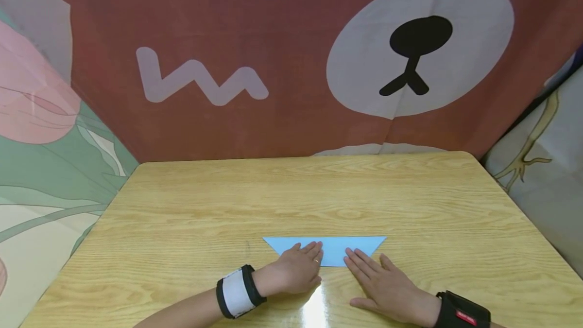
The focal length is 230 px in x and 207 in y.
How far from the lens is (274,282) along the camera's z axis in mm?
328

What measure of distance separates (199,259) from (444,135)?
2.239 feet

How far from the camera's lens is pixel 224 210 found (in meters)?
0.57

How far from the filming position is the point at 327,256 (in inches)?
18.19

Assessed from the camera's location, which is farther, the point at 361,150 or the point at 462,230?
the point at 361,150

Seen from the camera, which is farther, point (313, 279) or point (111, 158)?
point (111, 158)

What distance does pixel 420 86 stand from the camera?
0.50m

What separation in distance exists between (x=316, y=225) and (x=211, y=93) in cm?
40.9

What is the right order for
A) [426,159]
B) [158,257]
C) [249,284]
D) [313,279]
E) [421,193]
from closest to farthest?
[249,284] < [313,279] < [158,257] < [421,193] < [426,159]

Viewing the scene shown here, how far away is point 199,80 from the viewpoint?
0.50m

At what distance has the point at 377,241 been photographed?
1.582 ft

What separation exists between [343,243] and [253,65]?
44.8 cm

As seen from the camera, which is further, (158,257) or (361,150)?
(361,150)

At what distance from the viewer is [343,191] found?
23.35 inches

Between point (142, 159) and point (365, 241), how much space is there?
27.45 inches

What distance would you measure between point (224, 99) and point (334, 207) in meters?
0.38

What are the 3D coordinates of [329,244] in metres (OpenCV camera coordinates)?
(0.080, 0.190, 0.483)

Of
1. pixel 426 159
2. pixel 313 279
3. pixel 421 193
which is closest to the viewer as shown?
pixel 313 279

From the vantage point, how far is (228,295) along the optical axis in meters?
0.32

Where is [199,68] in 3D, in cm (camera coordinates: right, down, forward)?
(-19.5, -22.4, 48.5)

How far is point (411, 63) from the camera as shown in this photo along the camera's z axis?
1.514ft

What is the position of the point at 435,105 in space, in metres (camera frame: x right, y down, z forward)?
(0.331, -0.150, 0.536)

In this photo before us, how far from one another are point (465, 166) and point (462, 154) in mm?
50
